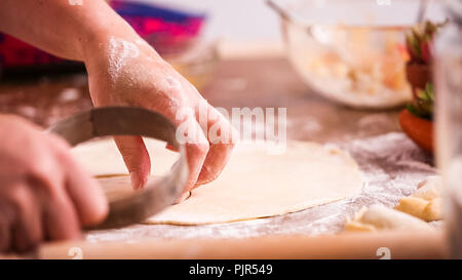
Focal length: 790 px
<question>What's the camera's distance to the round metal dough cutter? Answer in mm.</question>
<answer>652 millimeters</answer>
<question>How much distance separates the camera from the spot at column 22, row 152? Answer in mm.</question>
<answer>522 millimeters</answer>
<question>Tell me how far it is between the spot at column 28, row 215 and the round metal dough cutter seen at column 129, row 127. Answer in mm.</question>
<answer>147 millimeters</answer>
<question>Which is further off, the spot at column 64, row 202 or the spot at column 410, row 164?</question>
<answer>The spot at column 410, row 164</answer>
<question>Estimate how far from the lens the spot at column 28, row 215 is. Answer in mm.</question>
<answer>529 millimeters</answer>
